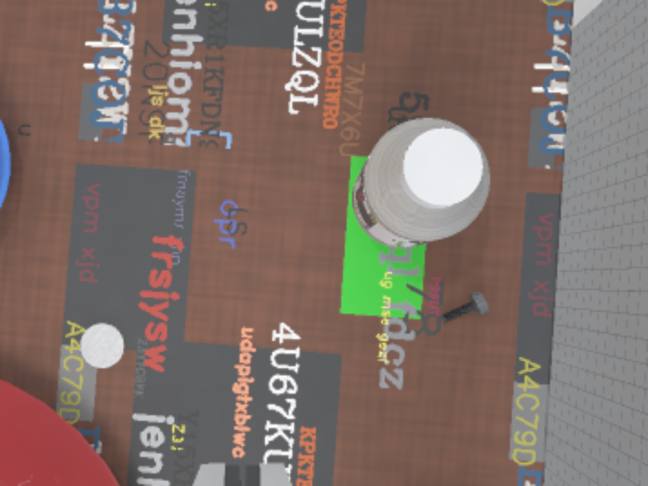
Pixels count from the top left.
Find the depth of the coin located at (102, 345).
A: 0.73 meters
B: 0.38 meters
C: 0.20 meters
Answer: B: 0.38 meters
Please give distance of point (552, 285) from the bolt located at (474, 305).
A: 0.04 meters
B: 0.02 meters
C: 0.01 meters
Answer: A: 0.04 meters
Work out how far the bottle located at (422, 184) is from the camera's viewpoint.
A: 0.29 meters
B: 0.09 meters
C: 0.16 meters
D: 0.05 meters
Answer: A: 0.29 meters
Is the bolt located at (474, 305) or is point (608, 456) the farther one from the camera?
A: point (608, 456)
B: the bolt located at (474, 305)
Answer: A: point (608, 456)
